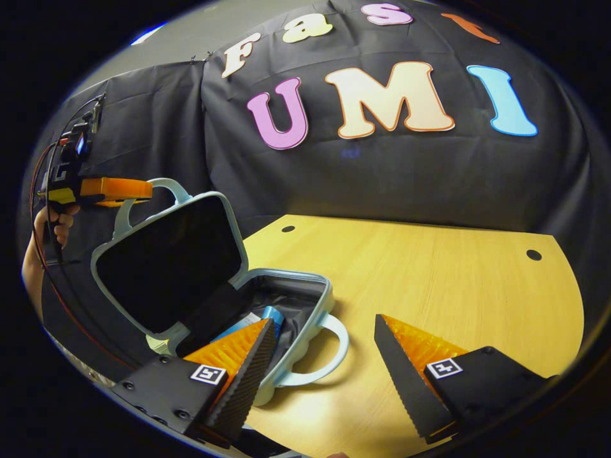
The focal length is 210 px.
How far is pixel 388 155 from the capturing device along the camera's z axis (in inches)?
22.42

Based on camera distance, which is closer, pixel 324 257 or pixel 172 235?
pixel 172 235

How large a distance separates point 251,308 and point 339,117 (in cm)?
67.9

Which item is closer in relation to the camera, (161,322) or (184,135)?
(161,322)

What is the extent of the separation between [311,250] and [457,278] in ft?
1.424

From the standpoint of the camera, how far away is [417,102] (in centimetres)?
43.1

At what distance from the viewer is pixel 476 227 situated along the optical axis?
20.53 inches

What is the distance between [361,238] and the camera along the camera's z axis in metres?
0.638

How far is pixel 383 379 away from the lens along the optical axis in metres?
0.220

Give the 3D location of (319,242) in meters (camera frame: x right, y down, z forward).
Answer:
(0.047, 0.051, 0.677)

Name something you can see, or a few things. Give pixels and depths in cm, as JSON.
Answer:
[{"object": "yellow wooden table", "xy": [436, 280], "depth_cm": 38.8}, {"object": "pale blue suitcase", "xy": [303, 299], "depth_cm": 41.4}, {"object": "blue bottle", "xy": [270, 313], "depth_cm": 38.3}]

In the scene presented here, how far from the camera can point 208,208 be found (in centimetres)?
36.8

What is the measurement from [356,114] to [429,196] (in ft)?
1.253

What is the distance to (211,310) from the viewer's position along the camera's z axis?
0.364 metres

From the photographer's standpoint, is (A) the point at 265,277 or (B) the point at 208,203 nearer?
(B) the point at 208,203

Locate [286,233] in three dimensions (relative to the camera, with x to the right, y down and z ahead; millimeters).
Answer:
(-76, 21, 794)

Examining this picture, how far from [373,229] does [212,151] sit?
0.931m

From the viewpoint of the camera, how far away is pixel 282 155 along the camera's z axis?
771mm
